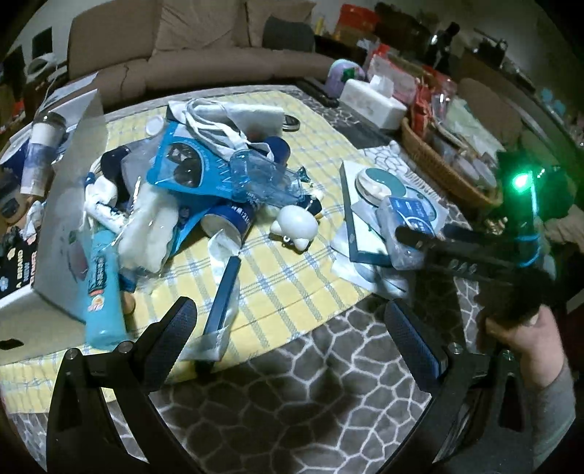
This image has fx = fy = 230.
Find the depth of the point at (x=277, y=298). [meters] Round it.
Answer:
Around 0.21 meters.
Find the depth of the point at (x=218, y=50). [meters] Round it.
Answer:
Around 0.88 meters.
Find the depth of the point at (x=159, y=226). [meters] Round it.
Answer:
Around 0.18 meters.
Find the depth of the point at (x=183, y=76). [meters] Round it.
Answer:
Around 0.72 meters.
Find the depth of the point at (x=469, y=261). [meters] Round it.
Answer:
Around 0.12 meters.
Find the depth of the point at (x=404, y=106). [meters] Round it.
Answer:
Around 0.48 meters.
